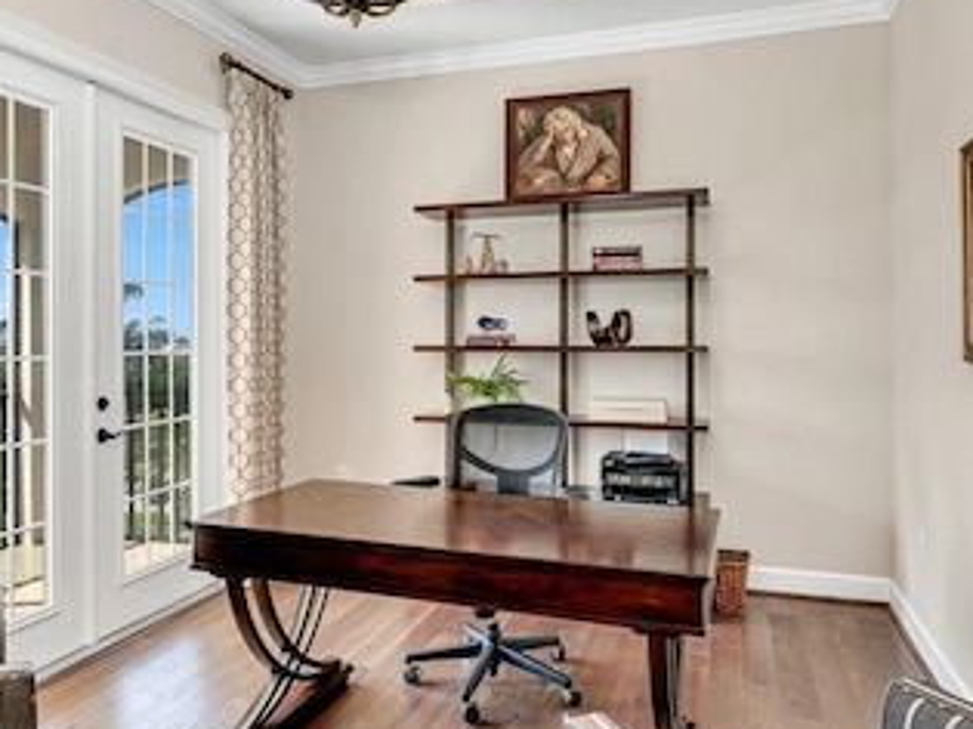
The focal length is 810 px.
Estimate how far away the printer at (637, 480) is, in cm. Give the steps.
Opposite edges: (599, 474), (685, 479)
True span ≈ 40.4 cm
Span in the image = √((685 - 599)² + (479 - 474)²) = 86 px
Distance = focal length × true span / span in the image = 810 × 40.4 / 86 = 380.5 cm
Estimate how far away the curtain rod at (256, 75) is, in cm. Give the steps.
Opposite edges: (217, 57), (294, 96)
True span ≈ 45.4 cm
Span in the image = √((294 - 217)² + (96 - 57)²) = 86 px
Distance = focal length × true span / span in the image = 810 × 45.4 / 86 = 427.6 cm
